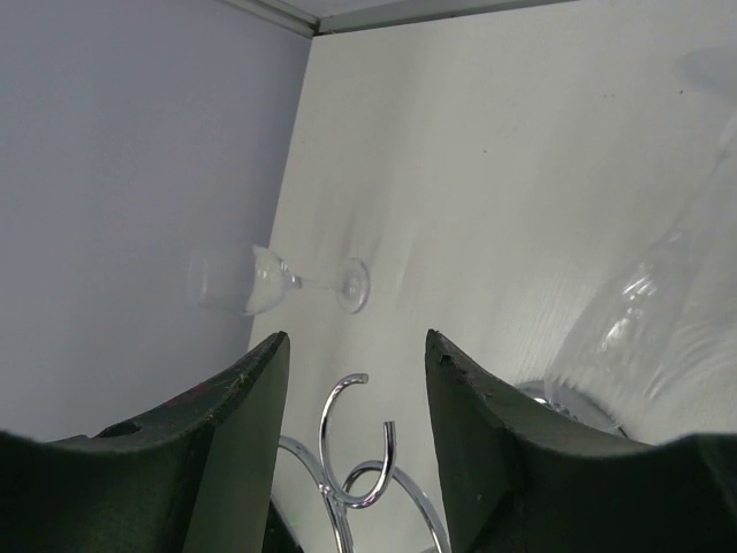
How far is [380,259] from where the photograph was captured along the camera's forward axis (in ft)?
1.75

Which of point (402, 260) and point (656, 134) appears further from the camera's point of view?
point (402, 260)

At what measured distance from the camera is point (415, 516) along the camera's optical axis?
46.2 cm

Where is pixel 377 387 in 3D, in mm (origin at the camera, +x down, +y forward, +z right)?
(125, 525, 10)

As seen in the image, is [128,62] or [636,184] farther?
[128,62]

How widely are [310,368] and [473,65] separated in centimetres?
43.9

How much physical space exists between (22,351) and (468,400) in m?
0.82

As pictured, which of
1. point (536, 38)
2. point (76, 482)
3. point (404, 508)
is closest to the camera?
point (76, 482)

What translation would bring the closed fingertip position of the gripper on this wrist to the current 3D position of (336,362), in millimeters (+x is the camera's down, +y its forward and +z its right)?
(88, 446, -38)

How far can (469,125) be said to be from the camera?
434 mm

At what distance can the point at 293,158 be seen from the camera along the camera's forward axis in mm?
731

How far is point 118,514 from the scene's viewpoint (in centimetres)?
5.0

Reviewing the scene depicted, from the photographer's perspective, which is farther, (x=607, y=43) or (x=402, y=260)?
(x=402, y=260)

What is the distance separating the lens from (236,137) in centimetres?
75.1

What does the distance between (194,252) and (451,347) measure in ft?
2.38

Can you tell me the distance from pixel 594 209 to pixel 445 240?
5.96 inches

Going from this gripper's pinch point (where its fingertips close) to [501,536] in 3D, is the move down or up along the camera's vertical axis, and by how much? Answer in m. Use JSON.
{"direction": "down", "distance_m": 0.020}

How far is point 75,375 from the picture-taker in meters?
0.74

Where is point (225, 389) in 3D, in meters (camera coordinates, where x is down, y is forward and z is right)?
(0.023, 0.094, -0.030)

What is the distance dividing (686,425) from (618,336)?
6.6cm

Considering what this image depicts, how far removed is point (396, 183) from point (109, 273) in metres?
0.50

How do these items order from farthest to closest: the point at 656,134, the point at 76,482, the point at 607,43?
the point at 607,43 > the point at 656,134 > the point at 76,482

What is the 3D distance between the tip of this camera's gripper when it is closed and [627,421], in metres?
0.25

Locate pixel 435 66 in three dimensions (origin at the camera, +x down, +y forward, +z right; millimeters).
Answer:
(-227, 475, 71)

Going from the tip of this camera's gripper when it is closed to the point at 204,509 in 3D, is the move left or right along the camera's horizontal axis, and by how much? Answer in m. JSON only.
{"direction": "left", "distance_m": 0.021}

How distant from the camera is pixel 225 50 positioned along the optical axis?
2.282 feet

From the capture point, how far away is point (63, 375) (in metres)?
0.73
